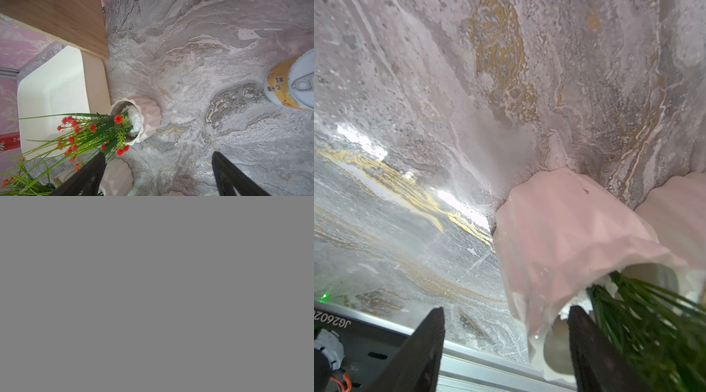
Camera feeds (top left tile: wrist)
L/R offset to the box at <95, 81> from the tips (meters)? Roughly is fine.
0.16 m to the left

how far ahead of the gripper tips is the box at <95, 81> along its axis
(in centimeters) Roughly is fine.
21 cm

